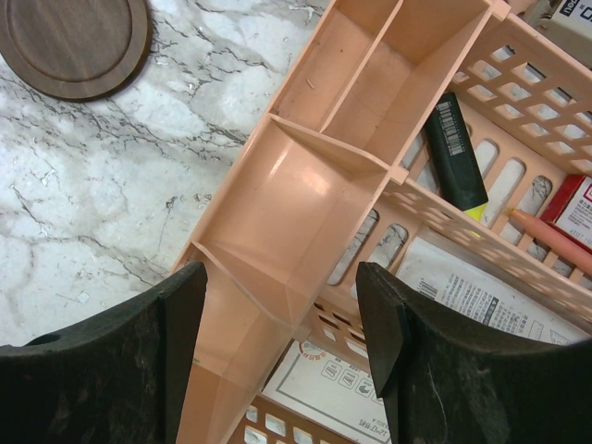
Give me the depth of pixel (339, 410). I need it in inches. No need to be exact. Format: JSON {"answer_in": 8}
Which is more close to camera, pixel (380, 332) or pixel (34, 92)? Format: JSON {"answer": "pixel (380, 332)"}
What distance separates pixel (386, 377) from the camera? I need it in inches. No need to be exact. Format: JSON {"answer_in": 4}
Distance between pixel (145, 184) and pixel (339, 410) please
I need it in inches. No need to be exact. Format: JSON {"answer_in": 7}
How far back from the lens is pixel (59, 73)? I need it in inches. No need to be exact. Format: JSON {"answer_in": 8}
Camera-to-pixel (278, 173) range? I need it in inches. No need to be exact. Format: JSON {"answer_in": 8}
Distance of pixel (145, 184) from the lens? I need it in inches. No need to be exact. Format: JSON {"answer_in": 9}
